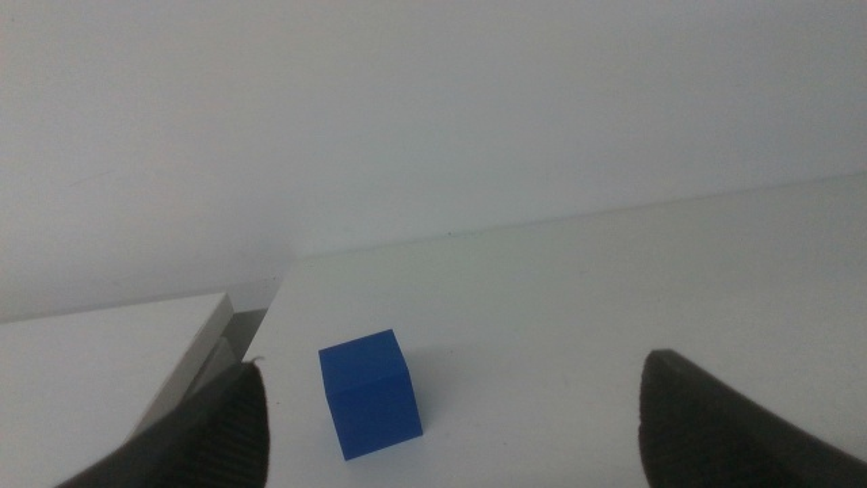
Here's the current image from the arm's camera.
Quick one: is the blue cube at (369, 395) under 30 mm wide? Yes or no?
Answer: No.
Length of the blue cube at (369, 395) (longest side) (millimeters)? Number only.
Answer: 69
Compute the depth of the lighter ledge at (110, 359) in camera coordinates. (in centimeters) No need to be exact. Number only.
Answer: 54
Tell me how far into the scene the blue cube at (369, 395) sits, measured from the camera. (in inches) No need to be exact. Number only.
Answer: 14
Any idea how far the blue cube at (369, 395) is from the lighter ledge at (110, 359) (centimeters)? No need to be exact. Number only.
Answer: 31
